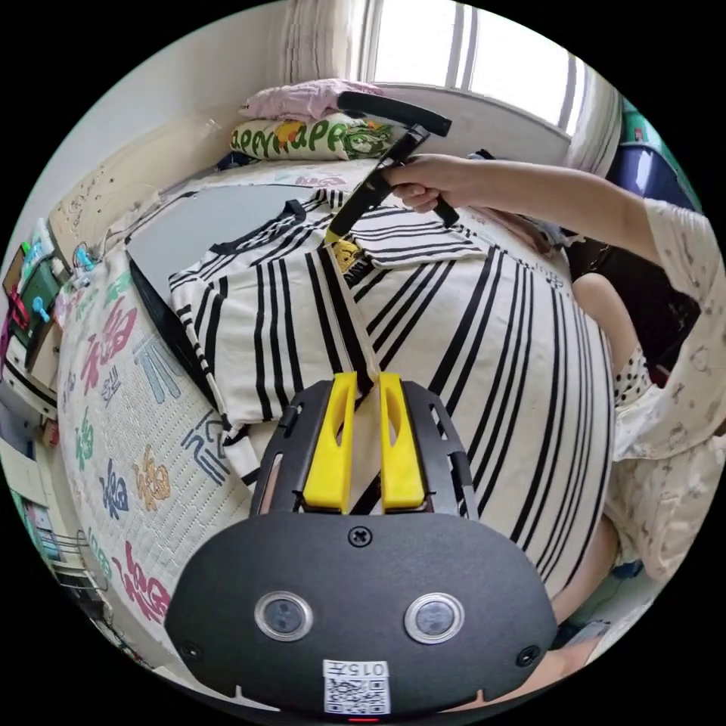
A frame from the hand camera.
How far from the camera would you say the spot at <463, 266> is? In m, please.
around 0.315 metres
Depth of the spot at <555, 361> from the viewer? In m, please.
around 0.251 metres
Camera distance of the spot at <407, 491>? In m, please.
around 0.063 metres
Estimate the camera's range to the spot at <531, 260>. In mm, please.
around 409 millimetres
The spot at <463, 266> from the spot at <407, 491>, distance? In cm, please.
around 36.6 centimetres
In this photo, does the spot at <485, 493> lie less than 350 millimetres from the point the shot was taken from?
yes
